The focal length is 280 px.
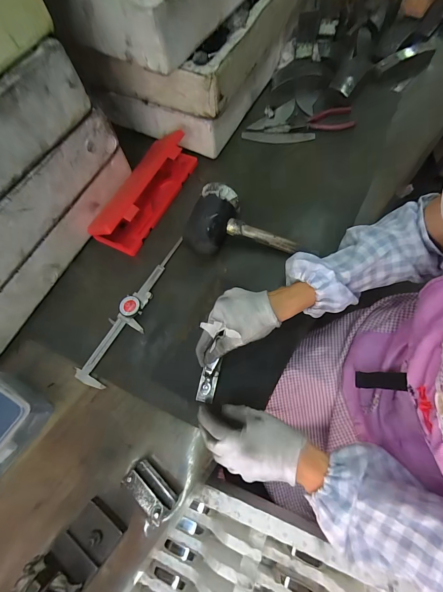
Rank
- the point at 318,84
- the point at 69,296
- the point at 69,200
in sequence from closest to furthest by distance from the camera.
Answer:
1. the point at 69,200
2. the point at 69,296
3. the point at 318,84

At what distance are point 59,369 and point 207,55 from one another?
59.4cm

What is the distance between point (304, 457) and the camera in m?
0.322

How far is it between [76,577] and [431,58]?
1.200 meters

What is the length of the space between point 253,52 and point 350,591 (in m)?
0.939

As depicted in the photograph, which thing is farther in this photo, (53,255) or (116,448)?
(53,255)

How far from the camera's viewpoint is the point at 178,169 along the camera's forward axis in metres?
0.599

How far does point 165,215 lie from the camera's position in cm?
57.2

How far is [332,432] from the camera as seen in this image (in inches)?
18.46

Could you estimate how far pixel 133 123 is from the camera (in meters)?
0.635

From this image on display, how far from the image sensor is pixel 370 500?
0.289 metres

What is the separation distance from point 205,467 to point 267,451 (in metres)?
0.142

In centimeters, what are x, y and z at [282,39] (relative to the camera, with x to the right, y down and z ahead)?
(15.0, -63.4, 70.2)

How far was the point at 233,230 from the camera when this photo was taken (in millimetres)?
511

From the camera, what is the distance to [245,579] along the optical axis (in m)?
0.400

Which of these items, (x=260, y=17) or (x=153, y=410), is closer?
(x=153, y=410)

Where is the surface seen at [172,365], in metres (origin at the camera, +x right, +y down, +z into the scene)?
(-0.079, 0.112, 0.460)

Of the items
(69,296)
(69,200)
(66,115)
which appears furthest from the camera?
(69,296)

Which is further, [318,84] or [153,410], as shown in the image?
[318,84]

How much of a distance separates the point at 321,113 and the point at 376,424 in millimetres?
643

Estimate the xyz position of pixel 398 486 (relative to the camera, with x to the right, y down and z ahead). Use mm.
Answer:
(193, 207, 309)

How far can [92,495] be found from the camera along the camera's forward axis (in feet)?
1.319

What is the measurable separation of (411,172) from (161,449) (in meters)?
0.695
